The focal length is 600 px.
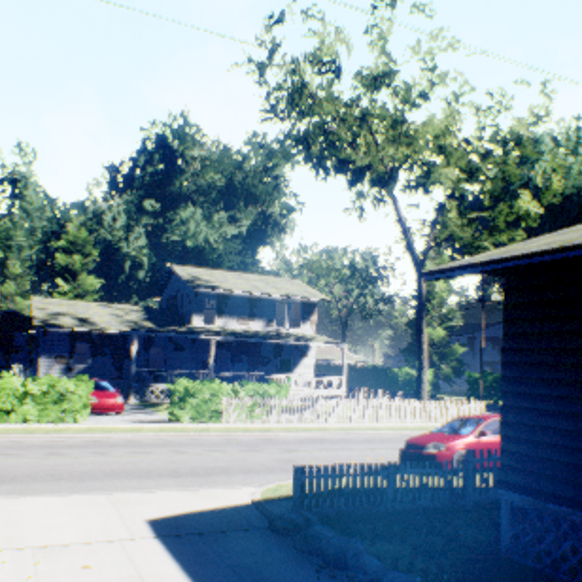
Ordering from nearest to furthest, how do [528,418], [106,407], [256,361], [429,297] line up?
1. [528,418]
2. [106,407]
3. [256,361]
4. [429,297]

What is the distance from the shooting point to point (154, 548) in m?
9.02

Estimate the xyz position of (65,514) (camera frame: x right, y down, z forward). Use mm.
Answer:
(-3976, 3982, 10507)

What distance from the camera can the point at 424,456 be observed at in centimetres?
1576

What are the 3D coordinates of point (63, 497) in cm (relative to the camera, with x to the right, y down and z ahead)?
(-451, 414, 1185)

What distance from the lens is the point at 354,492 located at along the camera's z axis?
37.3 feet

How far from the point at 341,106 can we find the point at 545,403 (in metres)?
30.7

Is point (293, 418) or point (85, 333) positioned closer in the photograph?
point (293, 418)

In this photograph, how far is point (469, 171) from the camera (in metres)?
34.8

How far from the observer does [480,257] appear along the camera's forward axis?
923 cm

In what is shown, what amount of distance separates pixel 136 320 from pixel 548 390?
126ft

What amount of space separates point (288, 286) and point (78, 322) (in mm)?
16923

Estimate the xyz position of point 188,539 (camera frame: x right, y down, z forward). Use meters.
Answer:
(-1.66, 4.04, 9.56)

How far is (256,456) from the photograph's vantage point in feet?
59.9

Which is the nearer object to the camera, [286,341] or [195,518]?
[195,518]

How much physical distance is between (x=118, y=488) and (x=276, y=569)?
5.86m

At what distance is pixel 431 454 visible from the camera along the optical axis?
15.6 metres

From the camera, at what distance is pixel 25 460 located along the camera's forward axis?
15965mm

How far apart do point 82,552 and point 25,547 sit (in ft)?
2.92

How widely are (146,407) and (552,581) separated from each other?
93.8 feet

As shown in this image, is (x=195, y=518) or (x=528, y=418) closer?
(x=528, y=418)

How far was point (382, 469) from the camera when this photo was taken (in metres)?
11.7

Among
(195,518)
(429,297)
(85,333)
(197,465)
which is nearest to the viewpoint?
(195,518)
